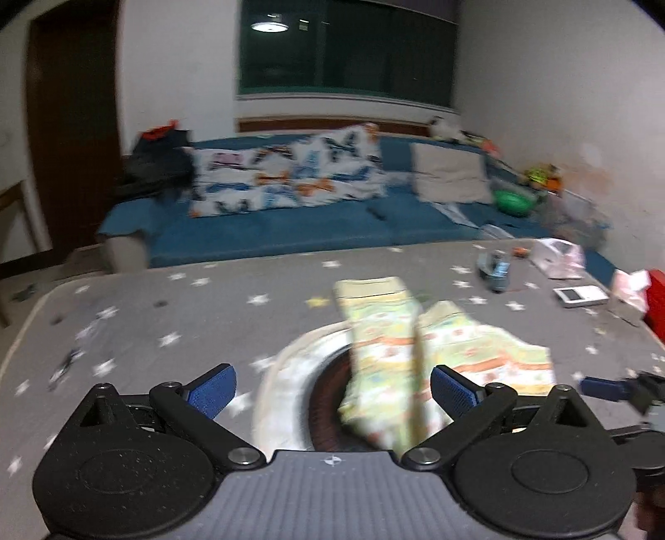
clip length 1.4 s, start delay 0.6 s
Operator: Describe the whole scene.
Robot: A table with a grey cover stands in front of a long blue sofa in a room with pale walls and a dark window. A light-coloured patterned cloth lies over the middle of the table, with a few small items towards the right. Dark gripper parts with blue pads fill the bottom of the view.
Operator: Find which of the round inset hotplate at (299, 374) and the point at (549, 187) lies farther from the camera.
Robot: point at (549, 187)
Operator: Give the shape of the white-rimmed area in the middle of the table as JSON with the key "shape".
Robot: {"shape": "round"}
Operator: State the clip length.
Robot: 1.4 s
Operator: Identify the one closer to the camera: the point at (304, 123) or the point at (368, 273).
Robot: point at (368, 273)
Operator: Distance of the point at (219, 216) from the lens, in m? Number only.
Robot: 1.50
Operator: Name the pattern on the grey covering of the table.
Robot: scattered stars
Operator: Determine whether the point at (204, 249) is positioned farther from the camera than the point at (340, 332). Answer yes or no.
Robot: Yes
